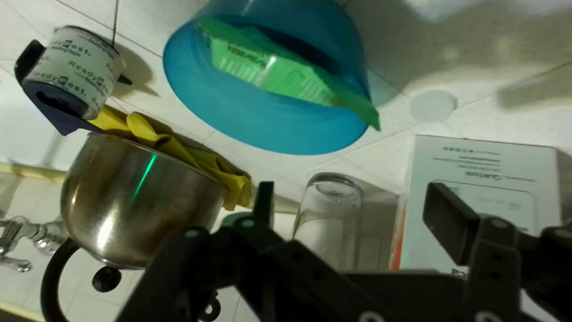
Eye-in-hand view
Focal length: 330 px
depth to the point at (526, 221) - 216 mm
depth to the point at (455, 118) - 229 mm
depth to the point at (423, 276) - 96 mm
depth to the point at (82, 192) - 339 mm
depth to the point at (161, 104) - 316 mm
depth to the point at (12, 46) - 298 mm
straight-line distance the point at (153, 291) to the point at (82, 192) - 309 mm
